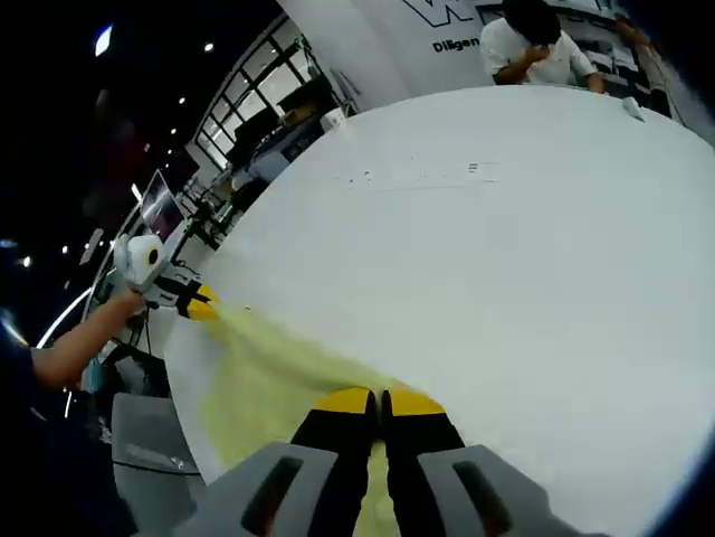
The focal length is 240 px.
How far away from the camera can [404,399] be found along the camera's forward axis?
0.092m

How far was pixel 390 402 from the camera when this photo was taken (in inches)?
3.60

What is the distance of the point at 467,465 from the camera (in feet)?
0.156

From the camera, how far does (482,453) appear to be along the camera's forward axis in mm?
50

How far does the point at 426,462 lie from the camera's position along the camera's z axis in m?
0.049

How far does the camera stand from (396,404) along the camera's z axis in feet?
0.292

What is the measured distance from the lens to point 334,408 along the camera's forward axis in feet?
0.275

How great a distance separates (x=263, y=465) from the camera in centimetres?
4.5
